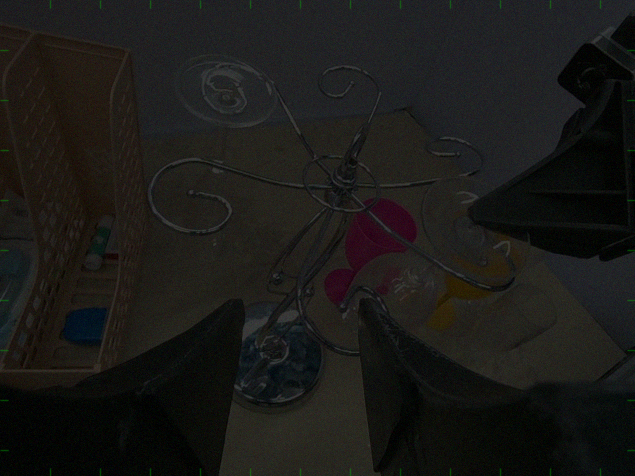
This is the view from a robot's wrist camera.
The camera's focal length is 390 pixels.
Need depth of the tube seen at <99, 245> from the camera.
51.6 centimetres.
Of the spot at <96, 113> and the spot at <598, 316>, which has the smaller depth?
The spot at <96, 113>.
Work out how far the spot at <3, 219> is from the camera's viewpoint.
47.6 centimetres.
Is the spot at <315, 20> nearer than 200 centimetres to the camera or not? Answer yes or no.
Yes.
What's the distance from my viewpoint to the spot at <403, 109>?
102.7 centimetres.
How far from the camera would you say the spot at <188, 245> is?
58.1 centimetres.
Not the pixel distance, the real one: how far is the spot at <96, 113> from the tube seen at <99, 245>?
18.0 centimetres.
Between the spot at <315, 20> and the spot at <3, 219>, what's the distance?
58.5 centimetres.
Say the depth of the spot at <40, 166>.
38.9 centimetres.
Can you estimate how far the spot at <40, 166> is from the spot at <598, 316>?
92.5 centimetres.
